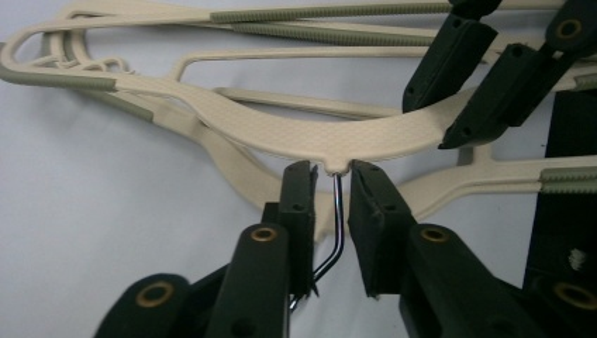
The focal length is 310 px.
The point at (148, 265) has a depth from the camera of 0.15 m.
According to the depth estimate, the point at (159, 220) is 0.16 m from the camera.
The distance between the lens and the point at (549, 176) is 0.15 m.
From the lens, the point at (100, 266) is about 0.16 m away.
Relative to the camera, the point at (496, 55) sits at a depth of 0.17 m.
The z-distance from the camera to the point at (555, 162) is 0.15 m.
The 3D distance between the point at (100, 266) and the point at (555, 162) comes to 0.24 m.
